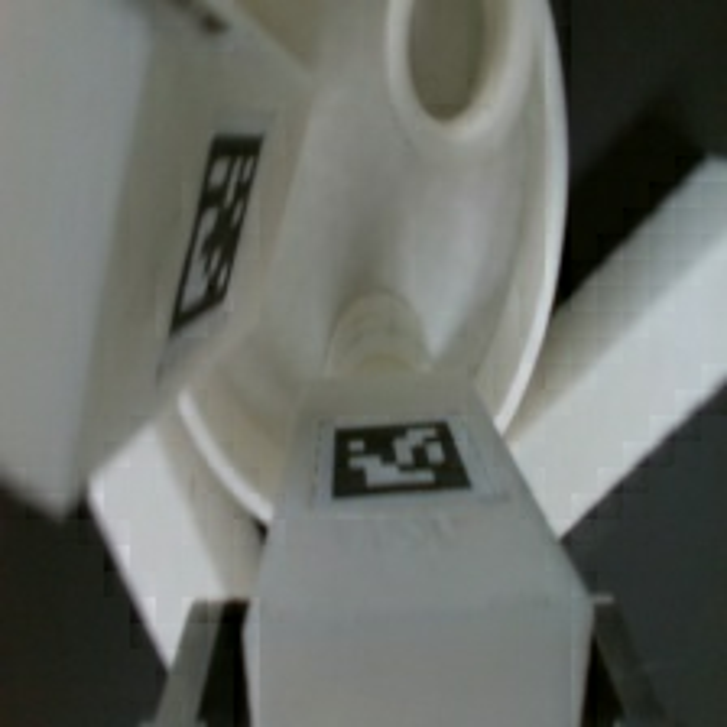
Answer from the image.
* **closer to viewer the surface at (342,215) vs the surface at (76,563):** The surface at (342,215).
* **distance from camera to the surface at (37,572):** 0.164m.
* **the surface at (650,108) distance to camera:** 0.148m.
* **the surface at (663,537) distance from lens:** 0.169m.
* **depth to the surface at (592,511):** 0.167m.
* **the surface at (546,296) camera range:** 0.119m.
